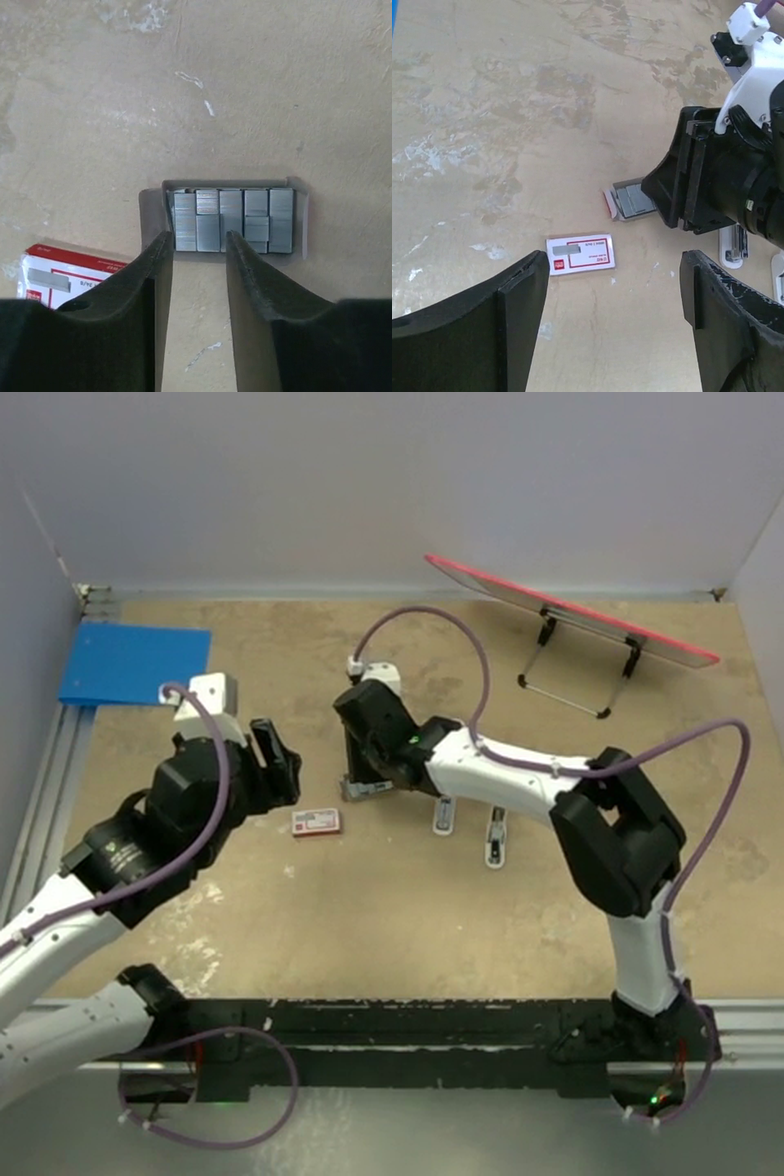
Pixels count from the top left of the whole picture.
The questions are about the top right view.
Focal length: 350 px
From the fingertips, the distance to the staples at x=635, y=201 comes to 0.260 m.
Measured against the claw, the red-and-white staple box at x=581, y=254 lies left.
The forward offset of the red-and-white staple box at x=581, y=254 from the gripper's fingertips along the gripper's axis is 0.121 m.
